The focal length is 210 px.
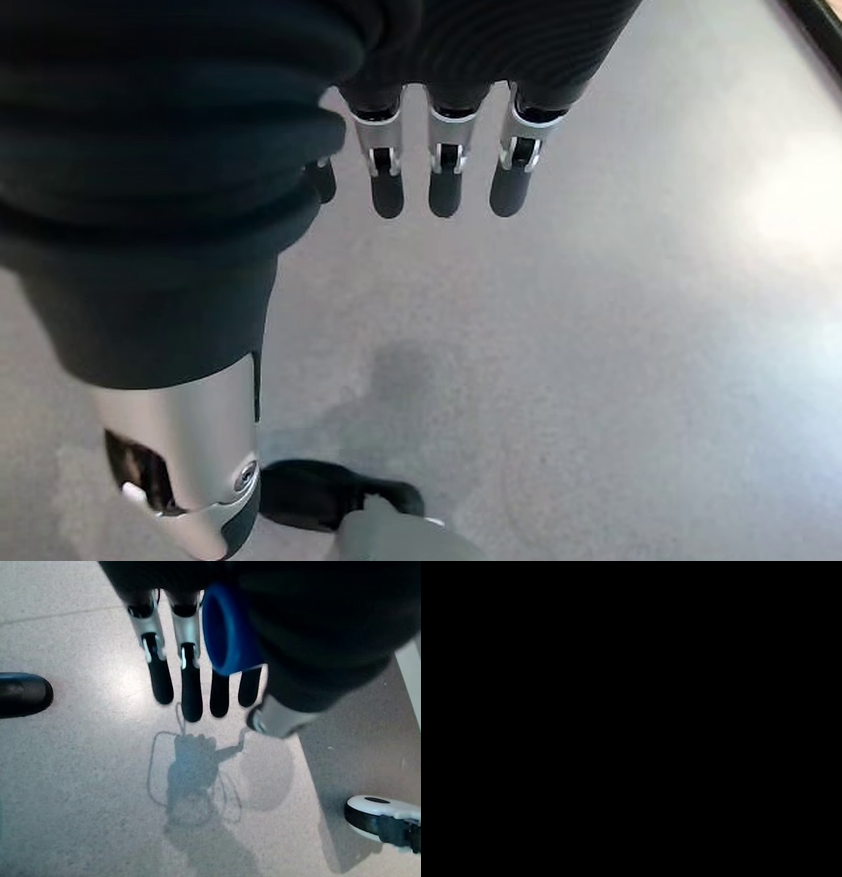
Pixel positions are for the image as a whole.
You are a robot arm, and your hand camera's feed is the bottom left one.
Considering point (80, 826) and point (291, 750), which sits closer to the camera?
point (80, 826)

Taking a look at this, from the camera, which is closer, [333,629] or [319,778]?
[333,629]

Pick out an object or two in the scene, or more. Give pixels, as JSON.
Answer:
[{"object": "blue grip", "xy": [227, 627]}]

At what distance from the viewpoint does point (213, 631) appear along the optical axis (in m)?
0.11

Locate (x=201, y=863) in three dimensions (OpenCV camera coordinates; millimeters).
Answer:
(-22, 227, 350)

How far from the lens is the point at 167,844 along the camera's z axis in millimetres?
341

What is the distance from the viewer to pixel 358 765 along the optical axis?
1.435 ft

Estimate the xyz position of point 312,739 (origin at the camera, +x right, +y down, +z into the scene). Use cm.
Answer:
(20.0, 1.6, 42.0)

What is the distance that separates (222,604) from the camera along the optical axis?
9.1 cm

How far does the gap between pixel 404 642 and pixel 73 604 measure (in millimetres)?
454

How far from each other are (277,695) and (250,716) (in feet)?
0.14

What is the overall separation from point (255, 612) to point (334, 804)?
0.45 m

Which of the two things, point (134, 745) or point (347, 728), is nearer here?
point (134, 745)

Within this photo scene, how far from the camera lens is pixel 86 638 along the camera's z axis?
34.6 centimetres

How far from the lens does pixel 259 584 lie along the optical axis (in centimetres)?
6.5

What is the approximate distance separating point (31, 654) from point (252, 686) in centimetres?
36.7

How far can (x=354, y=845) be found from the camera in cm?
41.2

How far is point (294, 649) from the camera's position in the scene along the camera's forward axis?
0.241 feet
